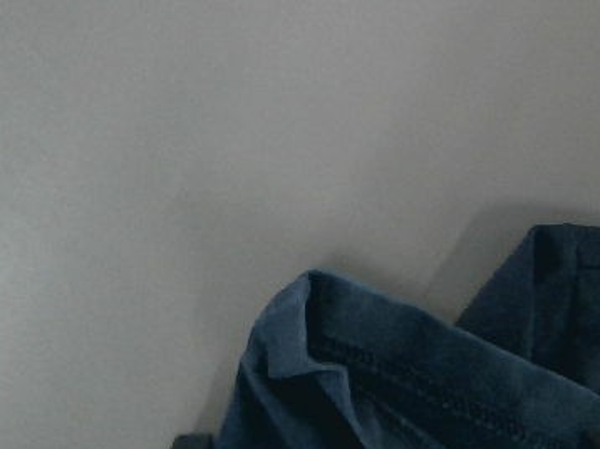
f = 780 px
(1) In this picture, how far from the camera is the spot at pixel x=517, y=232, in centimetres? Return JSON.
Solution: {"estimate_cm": 24.2}
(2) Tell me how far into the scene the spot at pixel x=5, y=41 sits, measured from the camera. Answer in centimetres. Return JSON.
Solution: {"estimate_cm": 21.5}
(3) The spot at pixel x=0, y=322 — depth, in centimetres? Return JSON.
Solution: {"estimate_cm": 20.6}
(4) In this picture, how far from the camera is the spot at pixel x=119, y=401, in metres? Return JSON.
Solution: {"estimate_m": 0.210}
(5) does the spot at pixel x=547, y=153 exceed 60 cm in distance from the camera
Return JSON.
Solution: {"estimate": false}
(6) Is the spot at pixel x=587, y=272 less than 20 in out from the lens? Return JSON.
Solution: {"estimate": true}
